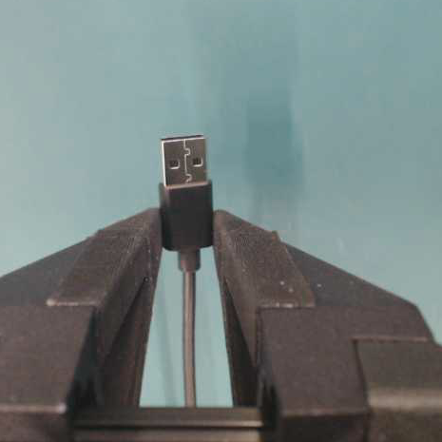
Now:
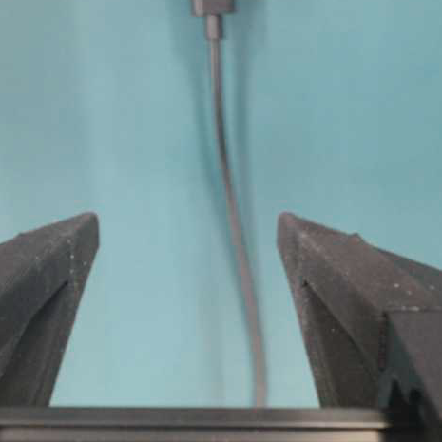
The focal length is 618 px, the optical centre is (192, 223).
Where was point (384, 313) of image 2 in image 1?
on the gripper
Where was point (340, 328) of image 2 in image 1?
on the gripper
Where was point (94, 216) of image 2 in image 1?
moved
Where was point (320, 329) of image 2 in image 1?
on the gripper
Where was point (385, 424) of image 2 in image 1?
on the gripper
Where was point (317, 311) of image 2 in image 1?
on the gripper
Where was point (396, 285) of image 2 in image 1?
on the gripper
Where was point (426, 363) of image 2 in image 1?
on the gripper
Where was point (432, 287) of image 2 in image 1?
on the gripper
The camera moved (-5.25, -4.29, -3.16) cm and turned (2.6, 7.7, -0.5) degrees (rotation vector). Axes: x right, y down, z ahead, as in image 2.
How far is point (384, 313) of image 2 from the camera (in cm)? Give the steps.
Match in image 1: it moves with the camera, so can't triangulate
Depth ~ 8.6 cm
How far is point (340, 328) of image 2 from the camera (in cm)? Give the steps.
Match in image 1: it moves with the camera, so can't triangulate
Depth ~ 12.4 cm
